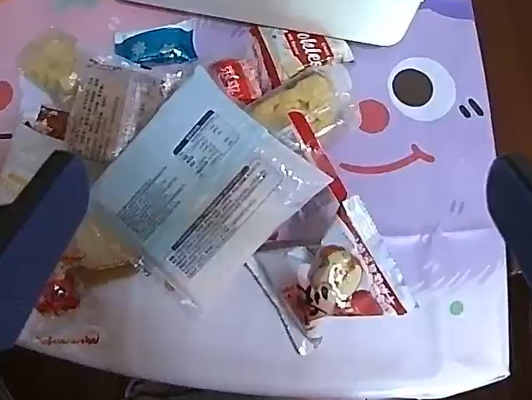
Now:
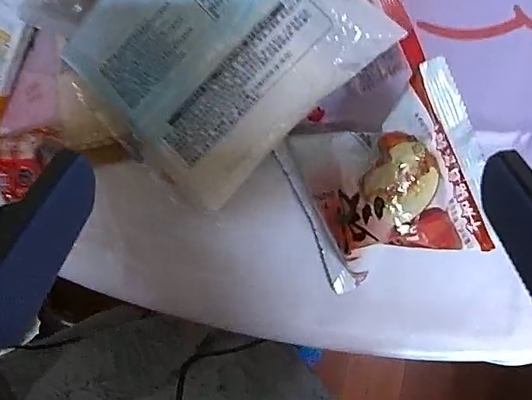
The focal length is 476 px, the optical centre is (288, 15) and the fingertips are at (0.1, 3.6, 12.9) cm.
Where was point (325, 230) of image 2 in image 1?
[288, 311]
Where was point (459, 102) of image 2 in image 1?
[371, 223]
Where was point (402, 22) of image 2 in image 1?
[329, 171]
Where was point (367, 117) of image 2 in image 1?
[309, 235]
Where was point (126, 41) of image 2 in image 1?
[135, 194]
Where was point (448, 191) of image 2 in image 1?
[369, 279]
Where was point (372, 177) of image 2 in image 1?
[317, 274]
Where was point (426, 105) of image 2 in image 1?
[348, 226]
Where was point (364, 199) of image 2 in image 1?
[314, 288]
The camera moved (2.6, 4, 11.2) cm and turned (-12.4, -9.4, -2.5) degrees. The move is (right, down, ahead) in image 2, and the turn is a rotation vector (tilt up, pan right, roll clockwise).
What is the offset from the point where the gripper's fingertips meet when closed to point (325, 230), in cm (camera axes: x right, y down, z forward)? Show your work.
In image 1: (288, 311)
Lens distortion: too large to triangulate
Estimated depth ≈ 22.1 cm
Right of the camera ≈ 1.8 cm
Down from the camera ≈ 10.8 cm
Offset = (right, down, depth) - fingertips = (1.8, 10.8, 22.1) - (0.1, 3.6, 12.9) = (1.7, 7.2, 9.2) cm
If I closed now, would that point be between the fingertips? no
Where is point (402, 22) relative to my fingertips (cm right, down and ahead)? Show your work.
In image 1: (329, 171)
Lens distortion: too large to triangulate
Estimated depth ≈ 23.5 cm
Right of the camera ≈ 5.8 cm
Down from the camera ≈ 0.3 cm
Offset = (right, down, depth) - fingertips = (5.8, 0.3, 23.5) - (0.1, 3.6, 12.9) = (5.7, -3.3, 10.6) cm
If I closed now, would that point be between the fingertips? no
